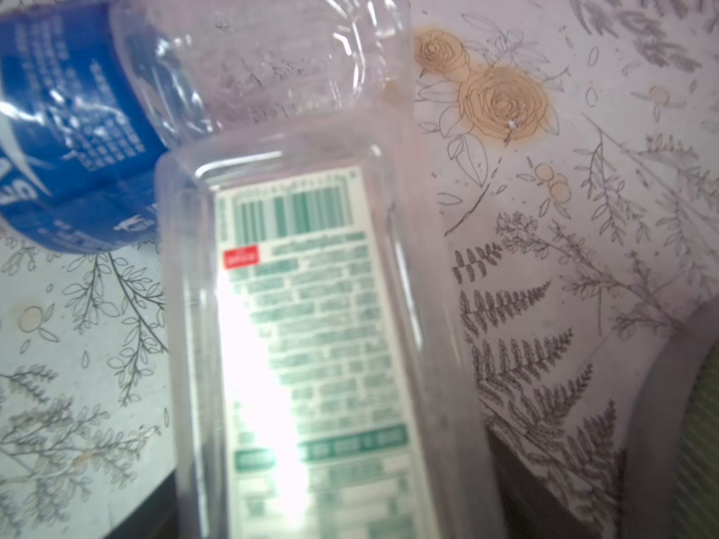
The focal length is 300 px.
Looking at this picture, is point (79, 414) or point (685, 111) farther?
point (685, 111)

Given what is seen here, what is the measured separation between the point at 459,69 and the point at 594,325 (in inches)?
4.85

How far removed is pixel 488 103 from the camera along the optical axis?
5.66 inches

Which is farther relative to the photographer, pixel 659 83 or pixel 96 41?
pixel 659 83

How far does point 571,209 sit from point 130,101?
0.517ft

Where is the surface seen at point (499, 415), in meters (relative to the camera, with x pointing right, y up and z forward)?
(0.049, -0.048, 0.109)

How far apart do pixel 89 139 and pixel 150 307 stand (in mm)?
64

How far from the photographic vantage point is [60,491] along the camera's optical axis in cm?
9.8

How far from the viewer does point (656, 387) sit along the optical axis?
0.106 meters

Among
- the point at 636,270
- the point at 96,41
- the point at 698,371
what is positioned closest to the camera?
the point at 96,41

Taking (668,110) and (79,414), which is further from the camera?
(668,110)

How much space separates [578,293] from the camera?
12.1 cm

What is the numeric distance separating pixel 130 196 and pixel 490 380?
0.417 ft

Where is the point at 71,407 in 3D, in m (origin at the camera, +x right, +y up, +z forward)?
(-0.101, -0.045, 0.104)

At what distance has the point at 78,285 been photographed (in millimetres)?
115

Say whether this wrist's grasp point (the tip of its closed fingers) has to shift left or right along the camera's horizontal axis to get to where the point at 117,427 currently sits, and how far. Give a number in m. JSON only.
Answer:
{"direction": "left", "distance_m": 0.080}

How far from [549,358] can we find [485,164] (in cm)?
7.9

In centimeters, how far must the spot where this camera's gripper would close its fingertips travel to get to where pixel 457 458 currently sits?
3.3

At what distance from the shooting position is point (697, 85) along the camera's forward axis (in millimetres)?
151

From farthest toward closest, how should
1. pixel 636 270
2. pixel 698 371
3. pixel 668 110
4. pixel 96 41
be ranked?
pixel 668 110 > pixel 636 270 > pixel 698 371 > pixel 96 41

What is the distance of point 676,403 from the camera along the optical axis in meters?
0.096

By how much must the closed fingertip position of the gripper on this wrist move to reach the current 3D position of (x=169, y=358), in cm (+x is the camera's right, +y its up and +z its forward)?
(-6.4, 1.8, 1.2)

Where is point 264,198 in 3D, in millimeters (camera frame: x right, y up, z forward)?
(-20, 14, 62)

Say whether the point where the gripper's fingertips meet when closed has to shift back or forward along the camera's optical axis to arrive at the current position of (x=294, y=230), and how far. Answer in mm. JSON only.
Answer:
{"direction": "back", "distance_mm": 35}

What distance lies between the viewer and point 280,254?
5.9 centimetres

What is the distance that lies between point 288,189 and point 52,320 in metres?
0.118

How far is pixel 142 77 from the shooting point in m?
0.072
